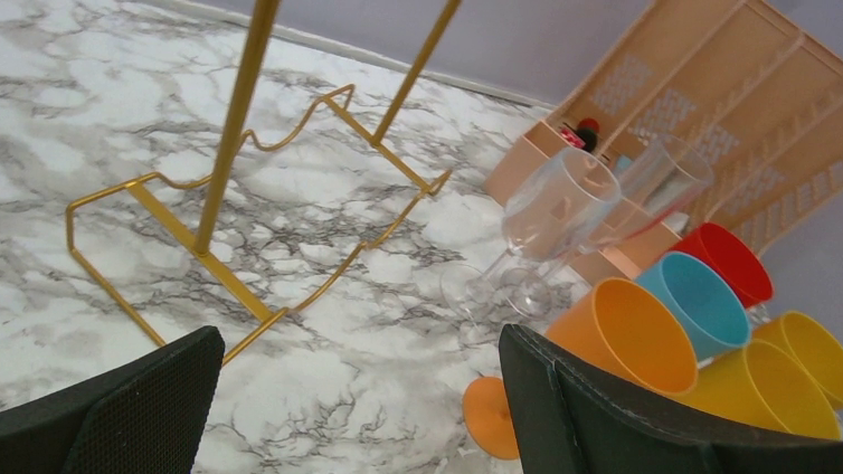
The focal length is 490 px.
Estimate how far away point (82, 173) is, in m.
0.400
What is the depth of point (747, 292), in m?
0.428
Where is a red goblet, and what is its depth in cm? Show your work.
Position in the image: (733, 257)
Opposite edges: (690, 234), (771, 295)
Apparent size = sqrt((771 - 690)^2 + (295 - 234)^2) = 101 px
True size ≈ 8.8 cm
Distance = focal length * true size / apparent size = 490 * 8.8 / 101 = 42.7 cm
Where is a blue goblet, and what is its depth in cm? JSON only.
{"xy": [704, 303], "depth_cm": 39.6}
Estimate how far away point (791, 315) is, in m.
0.405
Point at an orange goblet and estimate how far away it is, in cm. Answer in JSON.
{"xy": [625, 337], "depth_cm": 35.3}
